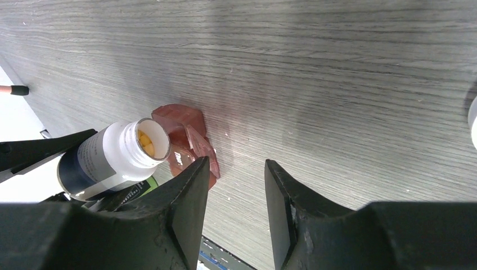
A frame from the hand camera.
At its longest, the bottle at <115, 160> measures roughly 9.2 centimeters.
